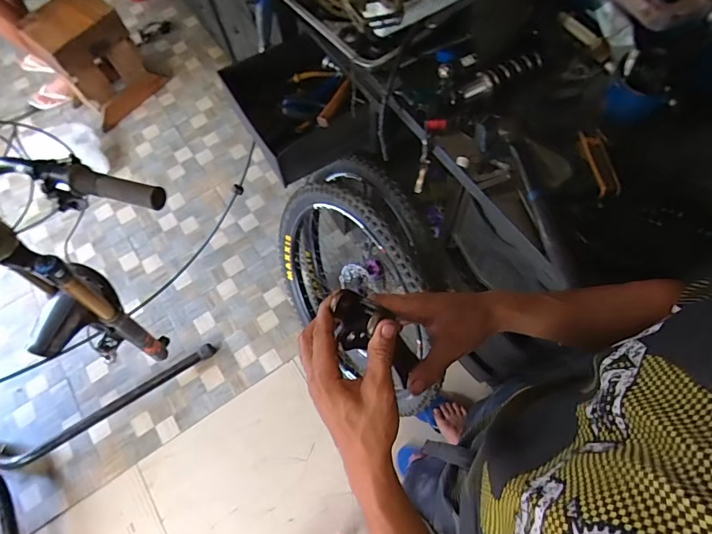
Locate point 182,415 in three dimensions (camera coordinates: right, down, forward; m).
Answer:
(-0.587, 0.502, 1.443)

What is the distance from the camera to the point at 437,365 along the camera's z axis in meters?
0.42

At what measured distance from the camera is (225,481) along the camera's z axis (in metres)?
1.34

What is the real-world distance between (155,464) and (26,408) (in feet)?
1.73

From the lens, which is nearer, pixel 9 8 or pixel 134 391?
pixel 134 391

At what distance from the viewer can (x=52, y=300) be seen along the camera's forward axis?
0.99m

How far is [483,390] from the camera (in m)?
1.37

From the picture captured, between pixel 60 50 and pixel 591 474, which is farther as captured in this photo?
pixel 60 50

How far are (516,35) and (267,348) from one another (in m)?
1.18

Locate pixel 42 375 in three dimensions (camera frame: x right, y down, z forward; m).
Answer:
(-1.098, 0.382, 1.497)

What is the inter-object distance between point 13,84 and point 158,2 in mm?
824

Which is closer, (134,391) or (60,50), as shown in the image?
(134,391)

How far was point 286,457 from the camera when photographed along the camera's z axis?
1381 millimetres

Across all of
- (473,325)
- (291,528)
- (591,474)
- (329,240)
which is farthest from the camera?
(329,240)

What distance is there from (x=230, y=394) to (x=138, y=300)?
51.8 cm

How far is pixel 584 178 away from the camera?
0.69 m

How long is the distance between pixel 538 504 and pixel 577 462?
0.04 metres

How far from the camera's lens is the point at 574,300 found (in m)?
0.45

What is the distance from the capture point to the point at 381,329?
371 mm

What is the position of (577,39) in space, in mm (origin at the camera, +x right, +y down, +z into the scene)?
(419, -429, 806)

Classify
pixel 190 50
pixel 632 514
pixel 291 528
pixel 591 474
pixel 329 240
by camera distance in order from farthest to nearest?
1. pixel 190 50
2. pixel 329 240
3. pixel 291 528
4. pixel 591 474
5. pixel 632 514

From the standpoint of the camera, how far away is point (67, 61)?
1.67m

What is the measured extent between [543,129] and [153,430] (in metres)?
1.44
